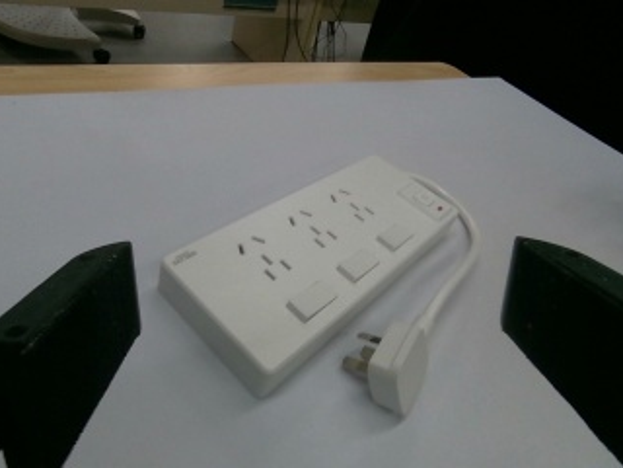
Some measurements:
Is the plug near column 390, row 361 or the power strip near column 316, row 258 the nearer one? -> The plug.
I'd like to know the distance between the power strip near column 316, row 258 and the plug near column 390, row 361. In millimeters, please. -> 75 millimeters.
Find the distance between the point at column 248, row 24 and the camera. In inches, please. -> 75.7 inches.
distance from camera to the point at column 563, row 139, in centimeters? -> 57.4 centimeters.
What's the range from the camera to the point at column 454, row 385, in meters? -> 0.246 meters.
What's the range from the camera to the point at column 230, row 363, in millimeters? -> 210 millimeters.
